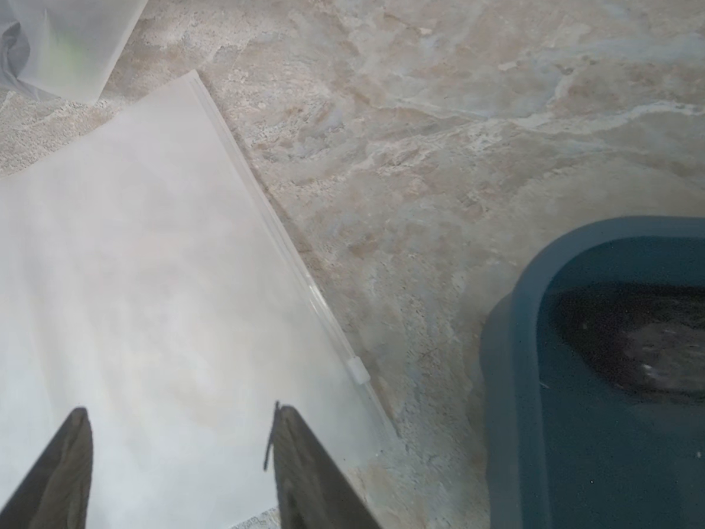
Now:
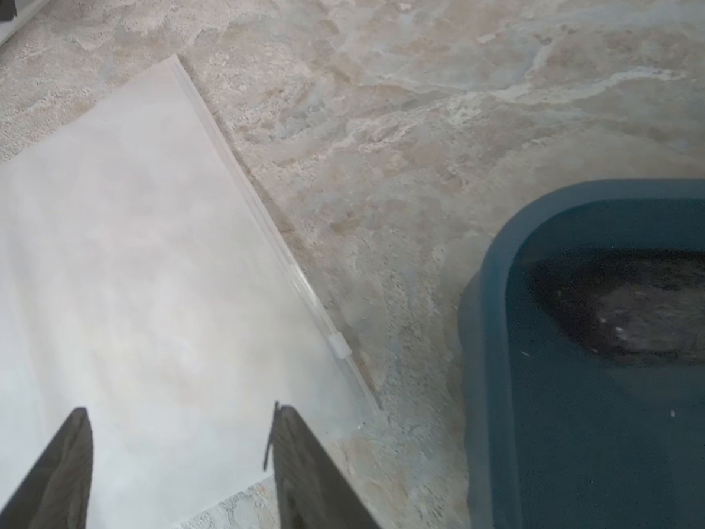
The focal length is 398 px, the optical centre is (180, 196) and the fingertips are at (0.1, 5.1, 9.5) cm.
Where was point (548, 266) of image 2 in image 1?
[572, 298]
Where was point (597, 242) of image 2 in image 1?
[627, 276]
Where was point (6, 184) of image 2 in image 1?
[21, 193]
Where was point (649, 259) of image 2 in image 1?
[678, 296]
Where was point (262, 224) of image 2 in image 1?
[280, 243]
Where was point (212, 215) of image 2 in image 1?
[229, 232]
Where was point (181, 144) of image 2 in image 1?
[199, 160]
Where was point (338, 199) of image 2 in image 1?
[357, 221]
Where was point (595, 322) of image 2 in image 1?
[622, 358]
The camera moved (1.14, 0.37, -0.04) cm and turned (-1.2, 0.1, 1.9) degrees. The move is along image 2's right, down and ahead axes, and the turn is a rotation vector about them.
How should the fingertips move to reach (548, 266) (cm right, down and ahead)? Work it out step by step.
Match in image 1: (572, 298)
Lens distortion: small
With the camera's turn undone = (572, 298) rotated by (1.2, -0.1, -1.9) degrees = (572, 276)
Disparity in x = 572 - 548 = 24 px
Pixels from centre = 572 - 180 = 392 px
Depth = (focal length * move right - pixels from centre * move ahead) / disparity = (398 * 1.14 - 392 * (-0.04)) / 24 = (453.72 - (-15.68)) / 24 = 469.4 / 24 = 19.6 cm
Right of the camera ~ 18.2 cm
Down from the camera ~ 3.2 cm
Offset = (right, down, depth) - fingertips = (18.2, 3.2, 19.6) - (0.1, 5.1, 9.5) = (18.1, -1.9, 10.1) cm
Would the fingertips close on that exact spot? no
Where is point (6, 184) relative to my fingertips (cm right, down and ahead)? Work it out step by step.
Match in image 1: (21, 193)
Lens distortion: small
With the camera's turn undone = (21, 193) rotated by (1.2, -0.1, -1.9) degrees = (20, 190)
Disparity in x = 20 - 6 = 14 px
Pixels from centre = 20 - 180 = -160 px
Depth = (focal length * move right - pixels from centre * move ahead) / disparity = (398 * 1.14 - (-160) * (-0.04)) / 14 = (453.72 - 6.4) / 14 = 447.32 / 14 = 32.0 cm
Right of the camera = (x - centre x) * depth / focal length = (6 - 180) * 32.0 / 398 = -14.0 cm
Down from the camera = (y - centre y) * depth / focal length = (184 - 196) * 32.0 / 398 = -1.0 cm
Offset = (right, down, depth) - fingertips = (-14.0, -1.0, 32.0) - (0.1, 5.1, 9.5) = (-14.1, -6.1, 22.5) cm
Would the fingertips close on that exact spot? no
